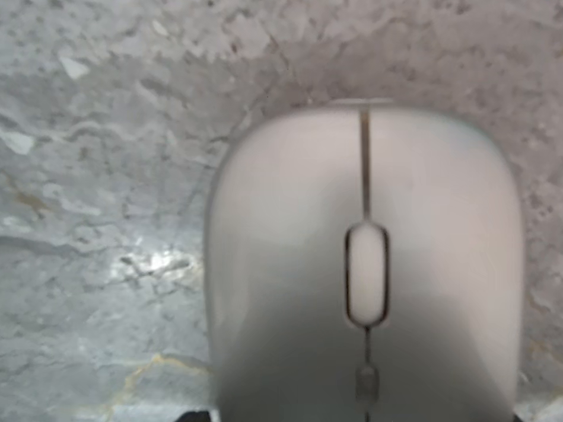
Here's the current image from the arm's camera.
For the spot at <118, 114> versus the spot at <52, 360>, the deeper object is the spot at <52, 360>.
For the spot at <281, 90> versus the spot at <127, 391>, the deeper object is the spot at <127, 391>.
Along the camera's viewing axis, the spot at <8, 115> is three inches out.
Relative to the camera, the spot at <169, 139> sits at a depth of three inches.
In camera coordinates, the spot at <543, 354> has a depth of three inches.
